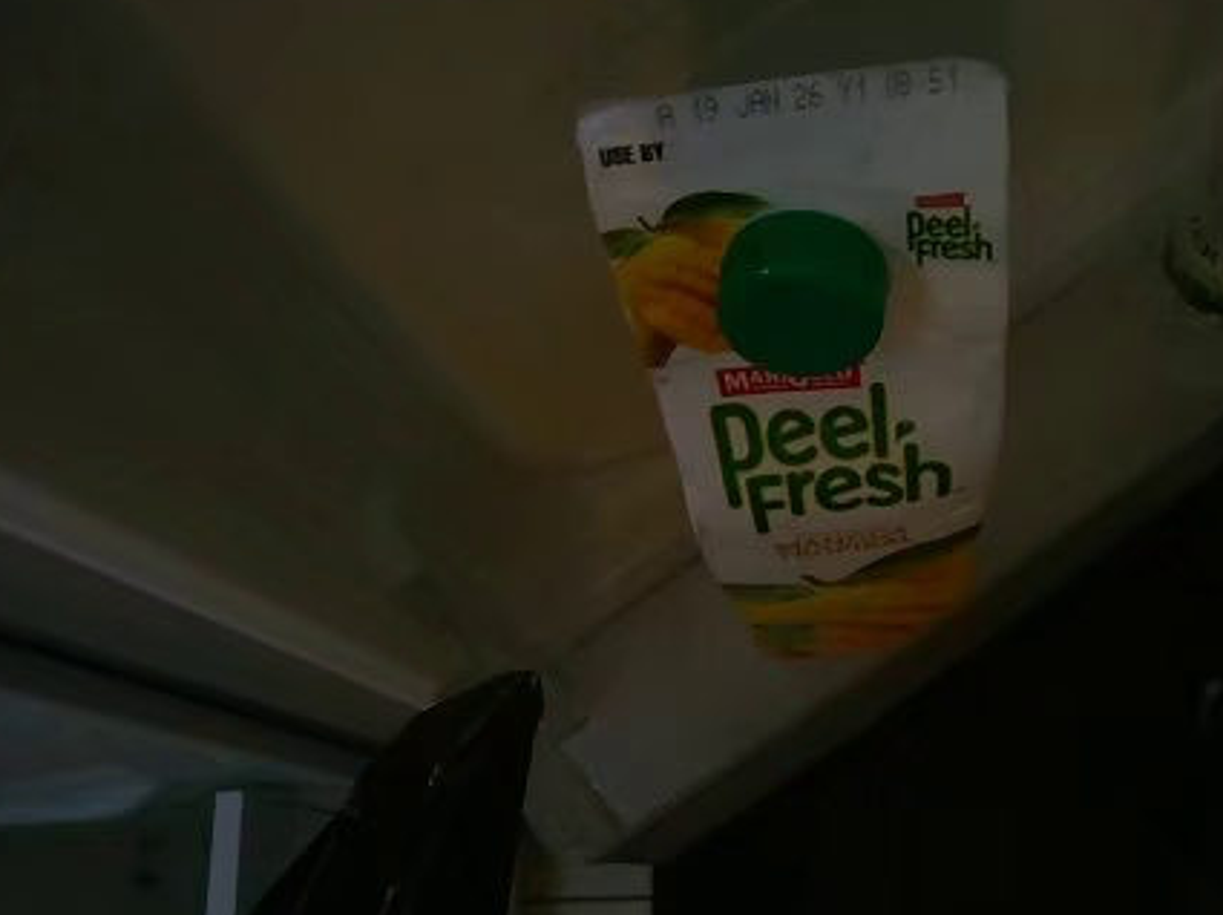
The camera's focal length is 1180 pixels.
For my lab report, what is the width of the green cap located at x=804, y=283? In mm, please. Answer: 21
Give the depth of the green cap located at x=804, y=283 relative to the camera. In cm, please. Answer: 14.6
